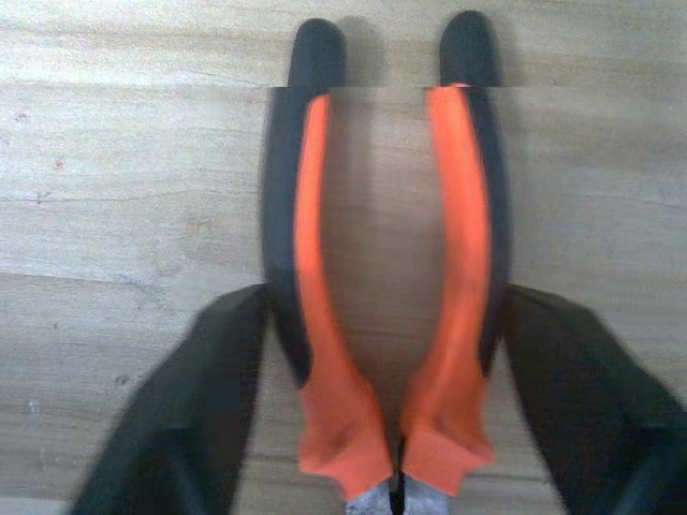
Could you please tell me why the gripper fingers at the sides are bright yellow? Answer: The gripper fingers are actually dark, not bright yellow.
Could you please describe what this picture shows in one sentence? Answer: A hand tool with two-coloured handles lies on a pale wood-grain surface, with dark, blurry gripper fingers on either side of it.
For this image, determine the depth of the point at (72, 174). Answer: Around 4.2 inches.
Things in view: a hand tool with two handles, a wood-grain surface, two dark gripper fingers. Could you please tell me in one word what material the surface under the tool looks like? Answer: Wood
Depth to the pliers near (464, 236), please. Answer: I'd say 3.6 inches.
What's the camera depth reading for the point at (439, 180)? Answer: It's 4.1 inches away.
